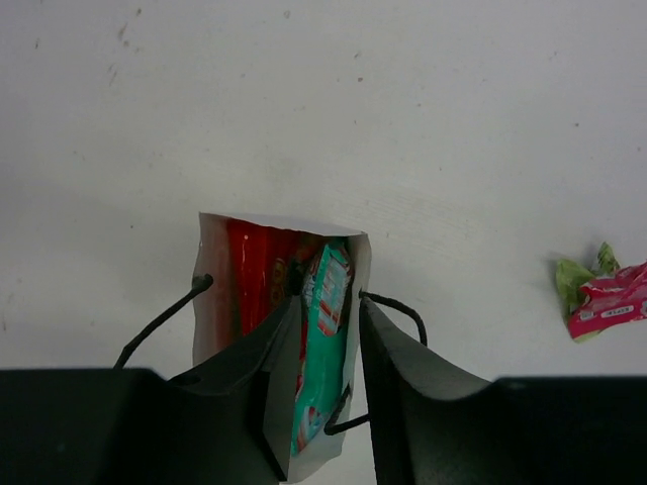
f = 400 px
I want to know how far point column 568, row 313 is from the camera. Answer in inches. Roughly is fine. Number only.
17

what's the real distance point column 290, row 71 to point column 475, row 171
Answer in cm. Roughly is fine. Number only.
23

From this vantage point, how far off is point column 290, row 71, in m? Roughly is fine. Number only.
0.44

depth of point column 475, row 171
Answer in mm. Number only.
440

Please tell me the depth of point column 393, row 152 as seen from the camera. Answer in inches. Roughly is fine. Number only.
17

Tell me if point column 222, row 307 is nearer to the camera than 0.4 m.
yes

